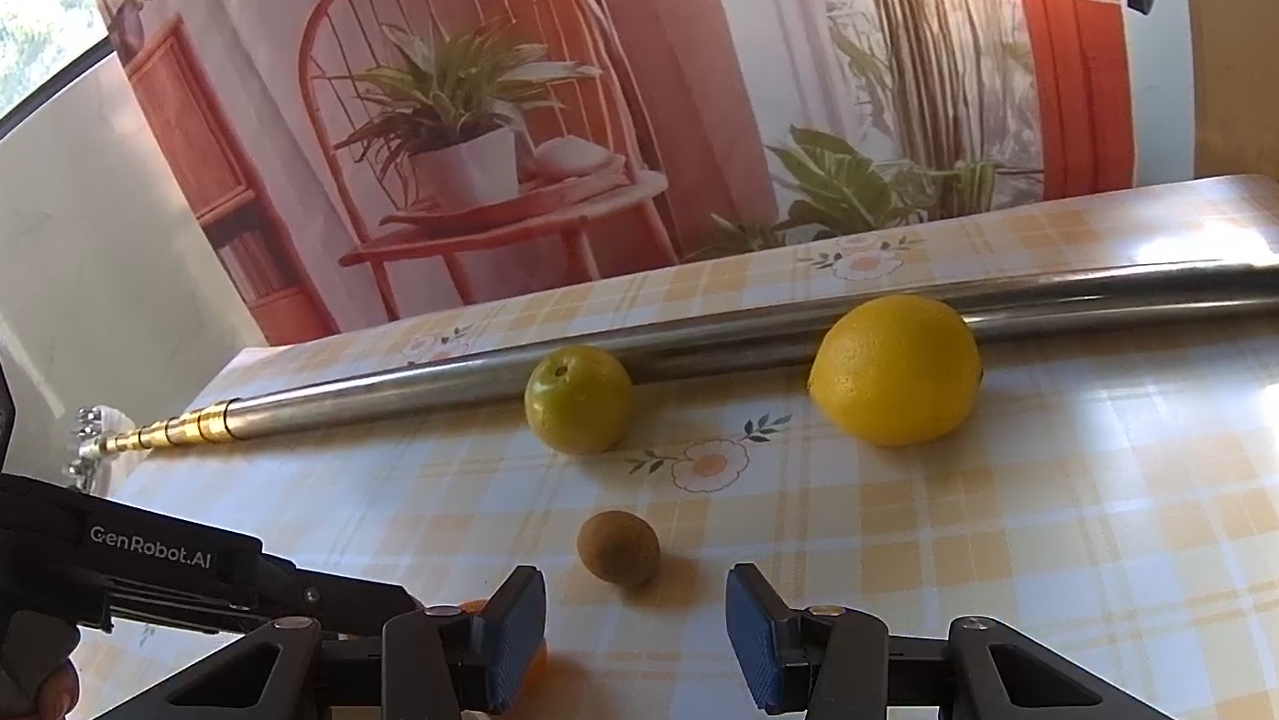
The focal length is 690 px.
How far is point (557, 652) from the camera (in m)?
0.223
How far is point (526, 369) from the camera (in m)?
0.336
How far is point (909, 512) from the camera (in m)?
0.219
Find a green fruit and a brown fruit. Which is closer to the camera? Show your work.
Green fruit: pixel (579, 400), depth ≈ 28.0 cm
Brown fruit: pixel (618, 549), depth ≈ 22.7 cm
Comparison: 22.7 < 28.0
Closer to the camera: brown fruit
